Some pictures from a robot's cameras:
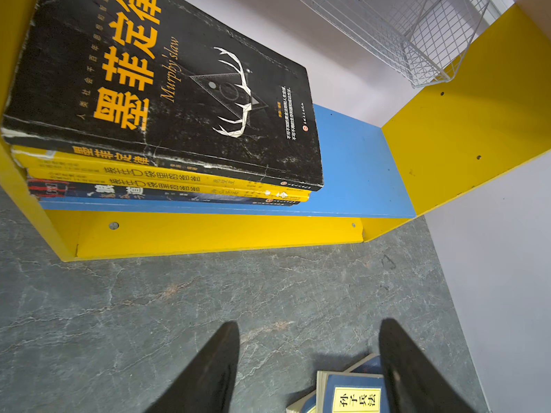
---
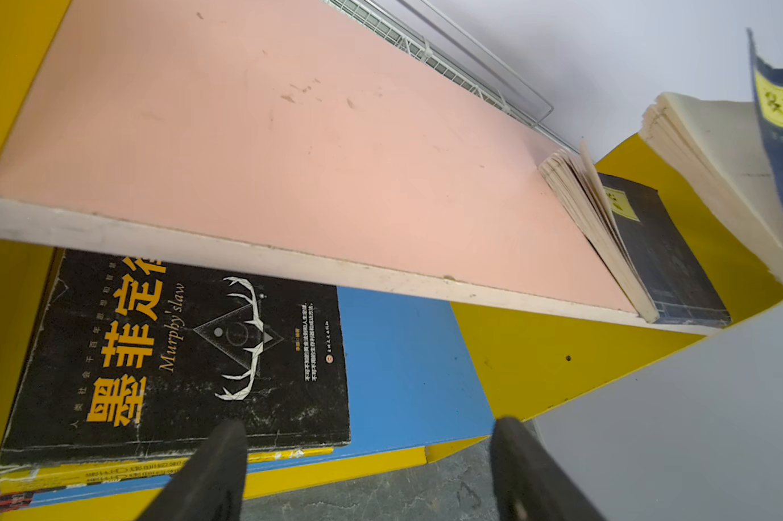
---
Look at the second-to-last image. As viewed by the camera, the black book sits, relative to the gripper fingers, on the left.
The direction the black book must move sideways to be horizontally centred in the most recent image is right.
